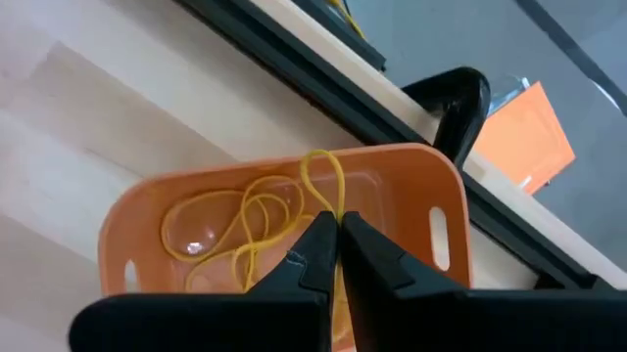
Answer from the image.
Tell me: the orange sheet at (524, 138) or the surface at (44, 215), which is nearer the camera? surface at (44, 215)
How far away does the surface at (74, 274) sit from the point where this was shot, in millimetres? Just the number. 165
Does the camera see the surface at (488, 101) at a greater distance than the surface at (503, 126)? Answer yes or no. no
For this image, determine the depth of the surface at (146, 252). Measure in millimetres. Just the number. 154
